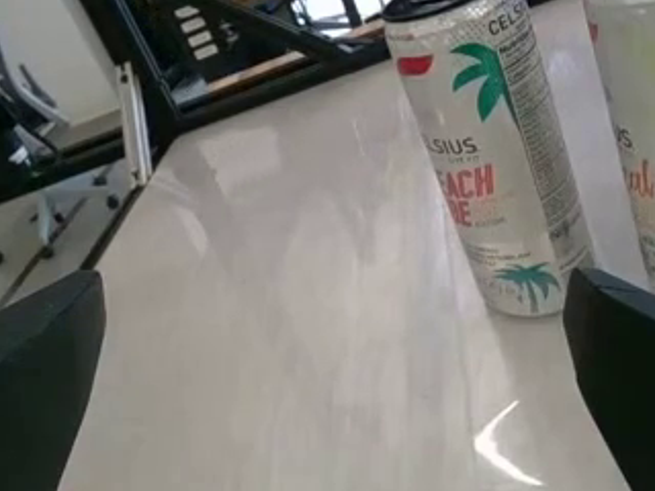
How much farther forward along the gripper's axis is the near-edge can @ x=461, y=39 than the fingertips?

16.4 centimeters.

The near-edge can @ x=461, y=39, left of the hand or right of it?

Right.

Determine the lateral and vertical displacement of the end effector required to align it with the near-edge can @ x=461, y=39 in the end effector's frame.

Right by 5.7 centimeters / up by 2.3 centimeters.

